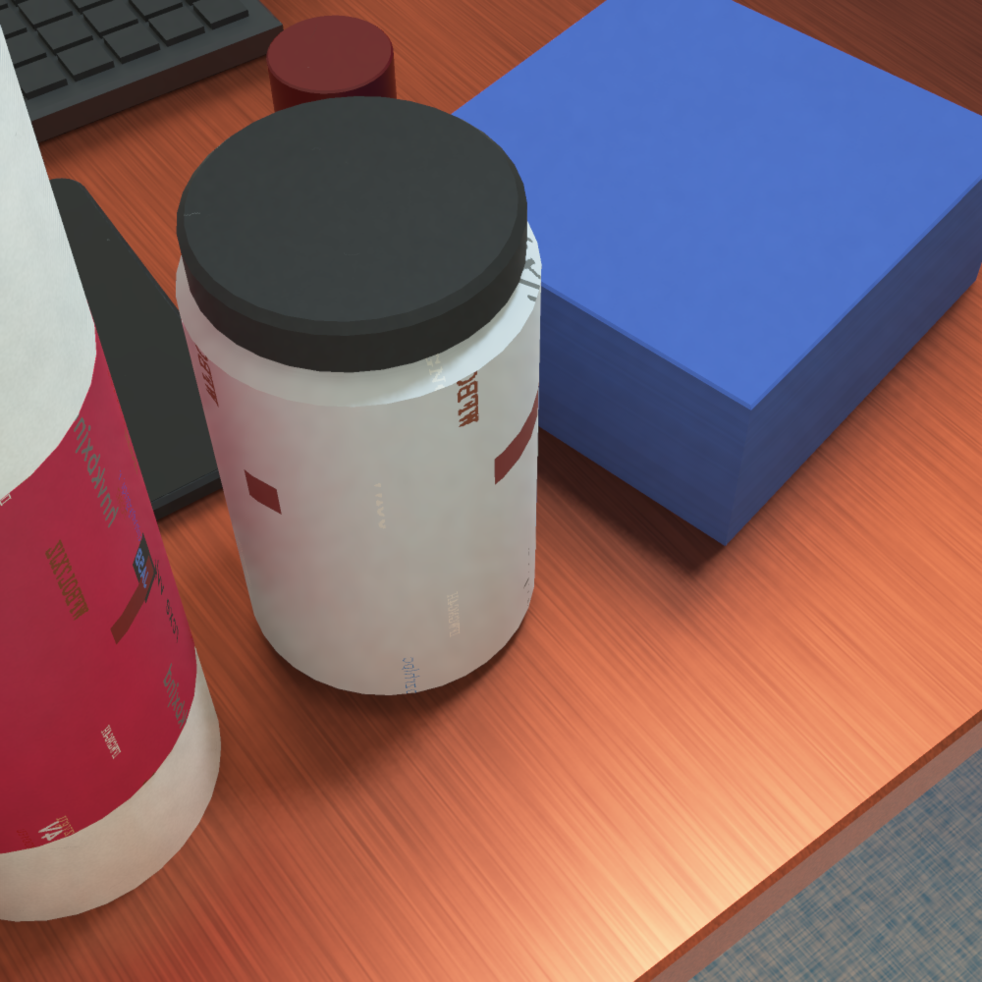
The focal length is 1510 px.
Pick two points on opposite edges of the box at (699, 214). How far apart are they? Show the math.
Physical size: about 15.3 cm
Opposite edges: (531, 56), (878, 382)
Apparent size = sqrt((878 - 531)^2 + (382 - 56)^2) = 476 px
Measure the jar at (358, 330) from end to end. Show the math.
Physical size: about 15.7 cm
Opposite edges: (358, 96), (358, 691)
Apparent size = 691 - 96 = 595 px
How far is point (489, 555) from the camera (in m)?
0.38
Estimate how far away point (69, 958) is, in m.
0.37
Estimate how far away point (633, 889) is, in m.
0.38
